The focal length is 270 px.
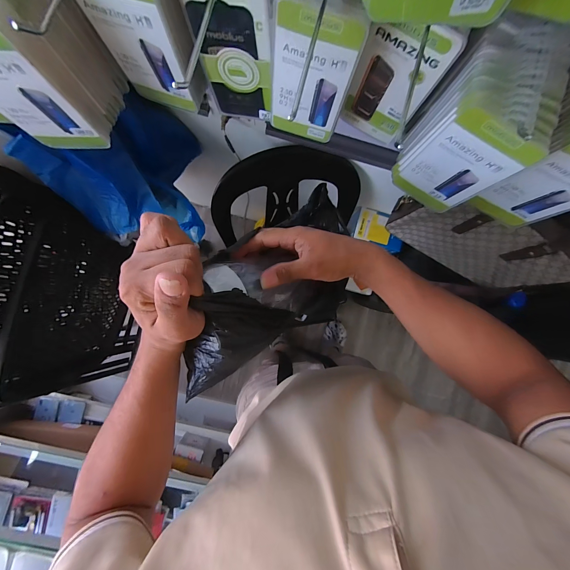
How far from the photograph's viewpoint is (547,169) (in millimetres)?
300

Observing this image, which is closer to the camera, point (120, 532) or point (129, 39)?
point (120, 532)

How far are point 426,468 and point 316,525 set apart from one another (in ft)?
0.285

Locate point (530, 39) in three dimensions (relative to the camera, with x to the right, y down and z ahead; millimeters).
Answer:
(220, -220, 240)

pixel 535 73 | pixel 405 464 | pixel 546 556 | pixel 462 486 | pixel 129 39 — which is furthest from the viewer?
pixel 129 39

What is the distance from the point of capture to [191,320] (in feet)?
0.731

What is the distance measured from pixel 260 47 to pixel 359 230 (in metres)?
0.637

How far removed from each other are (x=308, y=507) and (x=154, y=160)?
0.675m

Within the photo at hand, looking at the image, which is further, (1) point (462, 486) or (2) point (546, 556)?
(1) point (462, 486)

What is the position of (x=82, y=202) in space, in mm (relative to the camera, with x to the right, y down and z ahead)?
(-431, -176, 573)

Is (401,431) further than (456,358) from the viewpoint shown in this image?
No

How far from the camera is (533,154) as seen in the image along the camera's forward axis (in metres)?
0.252

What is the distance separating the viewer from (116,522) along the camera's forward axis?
249 millimetres

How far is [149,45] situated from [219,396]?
1278 millimetres

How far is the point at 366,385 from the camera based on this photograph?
0.344 m

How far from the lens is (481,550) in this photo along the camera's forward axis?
147 millimetres

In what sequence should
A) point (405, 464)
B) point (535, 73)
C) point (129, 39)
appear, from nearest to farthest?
point (405, 464) < point (535, 73) < point (129, 39)

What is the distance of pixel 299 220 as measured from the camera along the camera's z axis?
384 millimetres

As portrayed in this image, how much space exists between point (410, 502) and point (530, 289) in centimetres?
106.4

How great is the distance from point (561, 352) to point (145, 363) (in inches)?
52.56

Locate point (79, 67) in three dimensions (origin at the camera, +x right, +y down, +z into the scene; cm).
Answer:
(-23.0, -24.3, 30.1)

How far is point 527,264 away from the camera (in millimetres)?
568

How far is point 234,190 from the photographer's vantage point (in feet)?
2.171
